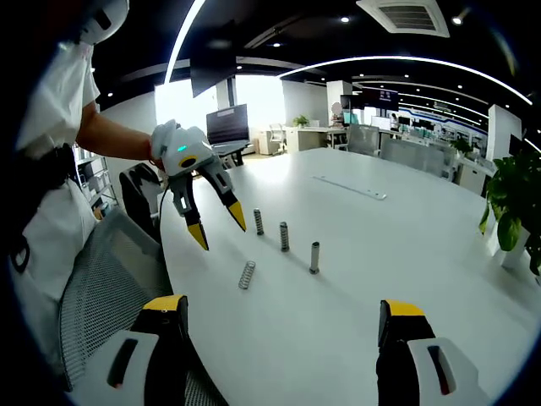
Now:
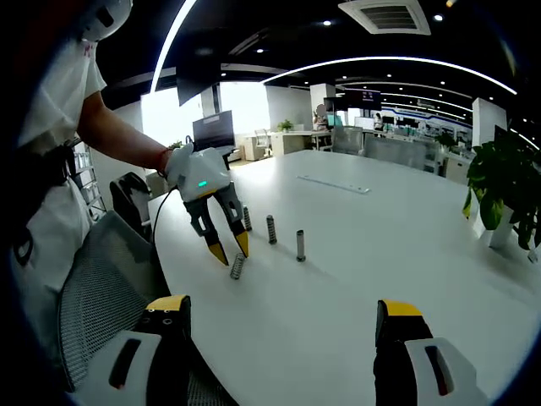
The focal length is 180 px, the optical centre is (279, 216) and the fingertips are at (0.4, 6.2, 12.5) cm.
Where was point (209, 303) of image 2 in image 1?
[214, 309]
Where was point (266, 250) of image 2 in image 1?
[277, 258]
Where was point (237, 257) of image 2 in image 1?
[248, 265]
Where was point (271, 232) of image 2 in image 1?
[284, 239]
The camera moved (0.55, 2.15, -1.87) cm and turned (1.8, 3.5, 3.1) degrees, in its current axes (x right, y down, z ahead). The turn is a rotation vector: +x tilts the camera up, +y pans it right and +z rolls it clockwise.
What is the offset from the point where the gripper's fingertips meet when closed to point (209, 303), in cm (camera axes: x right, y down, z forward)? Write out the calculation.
Same point in image 1: (214, 309)
Lens distortion: too large to triangulate
Estimated depth ≈ 23.5 cm
Right of the camera ≈ -10.6 cm
Down from the camera ≈ 13.2 cm
From the fingertips = (right, down, depth) - fingertips = (-10.6, 13.2, 23.5) - (0.4, 6.2, 12.5) = (-11.0, 7.0, 11.0) cm
If I closed now, would that point be between the fingertips? no
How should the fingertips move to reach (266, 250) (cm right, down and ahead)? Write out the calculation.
Same point in image 1: (277, 258)
Lens distortion: small
Corrected for the turn = (277, 258) rotated by (-1.8, -3.5, -3.1) degrees = (268, 264)
Disparity in y = 264 - 250 = 14 px
Pixels from centre = 264 - 216 = 48 px
Depth = (focal length * move down - pixels from centre * move ahead) / disparity = (180 * 2.15 - 48 * (-1.87)) / 14 = (387 - (-89.76)) / 14 = 476.76 / 14 = 34.1 cm
Right of the camera ≈ -2.4 cm
Down from the camera ≈ 6.6 cm
From the fingertips = (right, down, depth) - fingertips = (-2.4, 6.6, 34.1) - (0.4, 6.2, 12.5) = (-2.8, 0.4, 21.6) cm
If I closed now, would that point be between the fingertips? no
